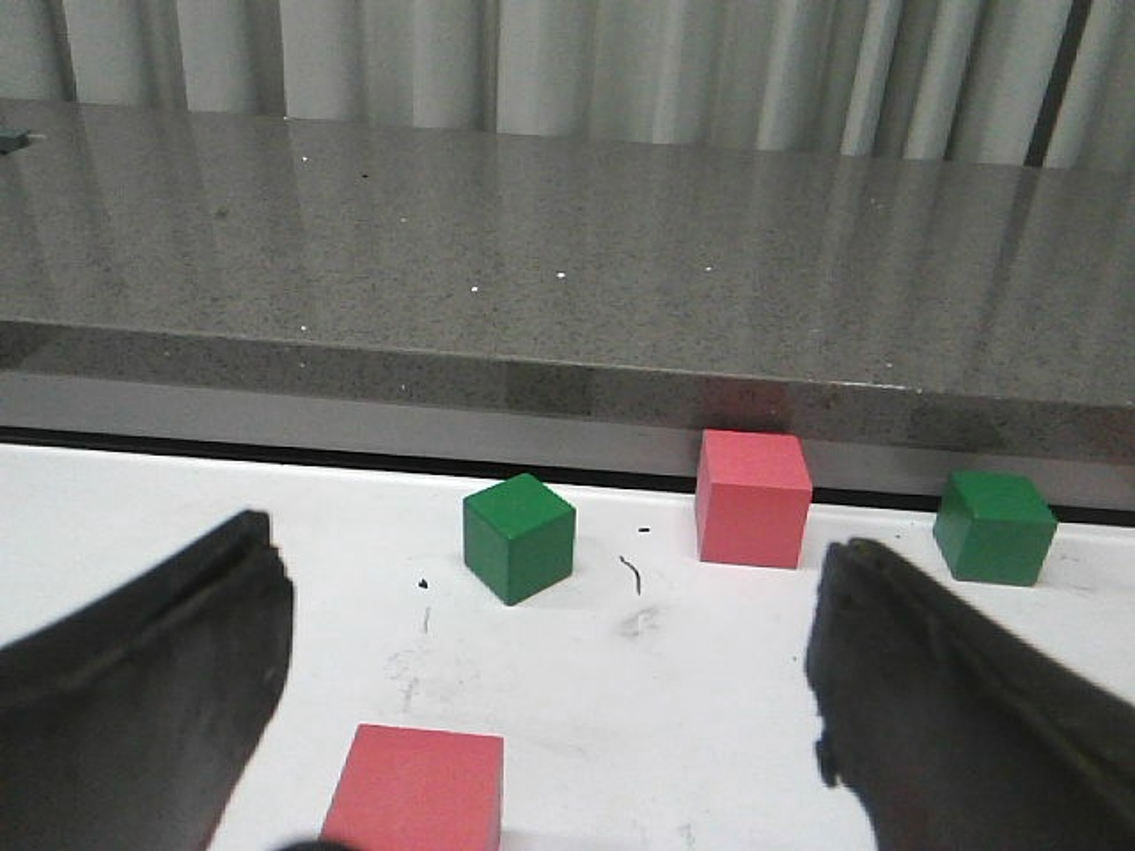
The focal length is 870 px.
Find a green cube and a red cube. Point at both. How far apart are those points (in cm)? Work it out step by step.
Green cube: at (518, 523), depth ≈ 48.5 cm
Red cube: at (754, 483), depth ≈ 51.0 cm
Difference across the image ≈ 13.8 cm
Depth difference = 51.0 − 48.5 = 2.5 cm
Straight-line distance = √(difference across the image² + depth difference²) = √(13.8² + 2.5²) = 14.0 cm
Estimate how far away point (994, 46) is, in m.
1.08
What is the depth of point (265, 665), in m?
0.10
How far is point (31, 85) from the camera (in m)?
1.18
